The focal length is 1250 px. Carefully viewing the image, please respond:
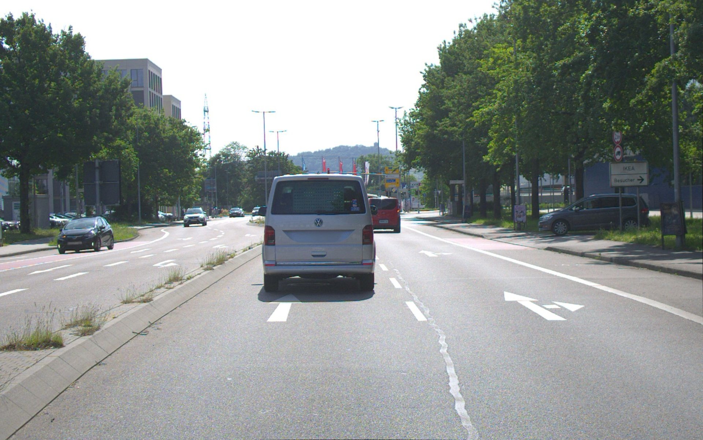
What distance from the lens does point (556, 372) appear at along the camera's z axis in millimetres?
11062

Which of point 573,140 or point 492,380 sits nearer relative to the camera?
point 492,380

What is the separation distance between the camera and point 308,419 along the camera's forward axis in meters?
8.64

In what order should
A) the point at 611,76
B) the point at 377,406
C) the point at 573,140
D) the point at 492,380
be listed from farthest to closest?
the point at 573,140 → the point at 611,76 → the point at 492,380 → the point at 377,406

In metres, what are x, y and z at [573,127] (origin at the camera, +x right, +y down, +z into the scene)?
(10.65, -4.13, 59.43)

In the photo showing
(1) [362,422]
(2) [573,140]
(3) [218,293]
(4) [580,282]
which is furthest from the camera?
(2) [573,140]

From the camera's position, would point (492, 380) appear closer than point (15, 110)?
Yes

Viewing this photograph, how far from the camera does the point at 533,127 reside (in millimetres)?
60952

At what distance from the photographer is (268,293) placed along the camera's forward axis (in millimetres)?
20286

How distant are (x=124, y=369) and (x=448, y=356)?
3.11 metres

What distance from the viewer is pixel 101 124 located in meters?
76.6

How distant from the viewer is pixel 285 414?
879cm

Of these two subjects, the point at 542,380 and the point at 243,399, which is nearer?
the point at 243,399

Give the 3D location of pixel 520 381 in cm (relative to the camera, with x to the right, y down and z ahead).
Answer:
(144, 138, 1056)

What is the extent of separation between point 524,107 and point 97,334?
50.4m

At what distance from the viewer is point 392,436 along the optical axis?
8025mm

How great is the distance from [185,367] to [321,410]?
2603 mm

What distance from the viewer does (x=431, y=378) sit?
35.0ft

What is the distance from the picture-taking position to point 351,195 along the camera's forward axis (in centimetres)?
1970

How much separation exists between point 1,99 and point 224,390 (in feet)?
228

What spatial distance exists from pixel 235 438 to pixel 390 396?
77.5 inches

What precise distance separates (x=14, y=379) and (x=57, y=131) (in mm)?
66985

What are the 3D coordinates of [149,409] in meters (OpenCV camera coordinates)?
(-1.43, 1.38, 8.96)
